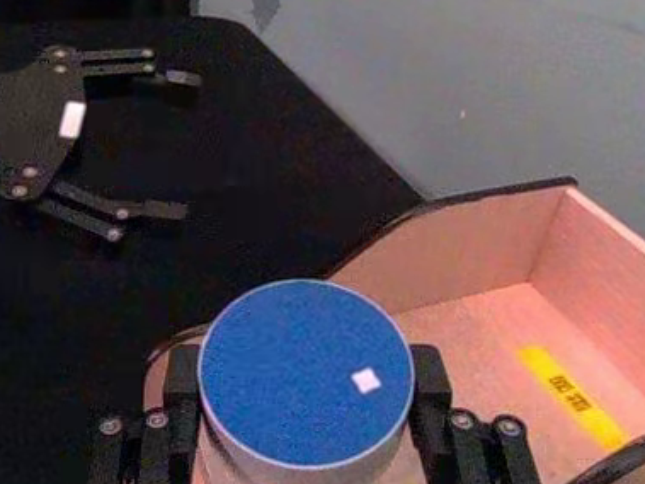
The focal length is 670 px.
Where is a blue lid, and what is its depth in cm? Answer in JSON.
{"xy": [307, 372], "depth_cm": 14.5}
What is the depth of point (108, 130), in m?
0.563
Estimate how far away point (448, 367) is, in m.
0.266
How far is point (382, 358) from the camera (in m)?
0.146
